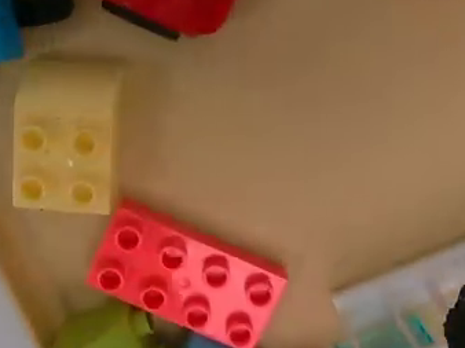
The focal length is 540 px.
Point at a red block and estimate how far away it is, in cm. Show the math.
Pixel: (219, 292)
Opposite edges: (103, 240), (271, 313)
Apparent span = √((271 − 103)² + (313 − 240)²) = 183 px
Physical span ≈ 6.3 cm
Depth = focal length × physical span ÷ apparent span = 540 × 6.3 ÷ 183 = 18.6 cm
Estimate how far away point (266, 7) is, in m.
0.18
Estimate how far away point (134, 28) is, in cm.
18.0
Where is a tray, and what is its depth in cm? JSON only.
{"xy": [366, 120], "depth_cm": 18.1}
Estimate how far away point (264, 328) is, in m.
0.18
